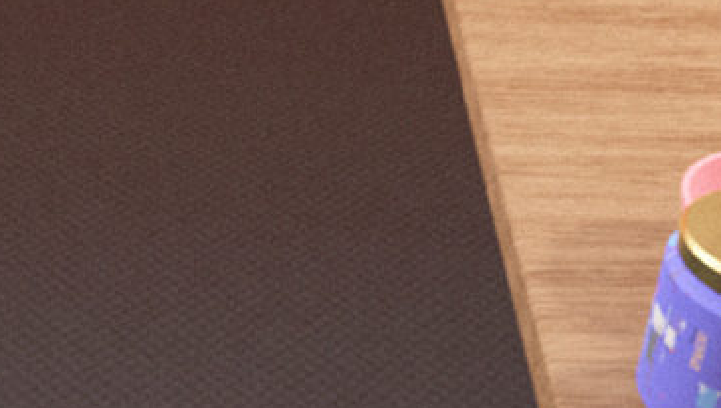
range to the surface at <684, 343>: 64.6 centimetres
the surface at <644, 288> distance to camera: 76.7 centimetres
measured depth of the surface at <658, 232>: 81.0 centimetres
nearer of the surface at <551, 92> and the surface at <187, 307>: the surface at <551, 92>
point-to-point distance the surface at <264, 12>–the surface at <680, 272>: 218.0 centimetres
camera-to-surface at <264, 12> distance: 276.2 centimetres
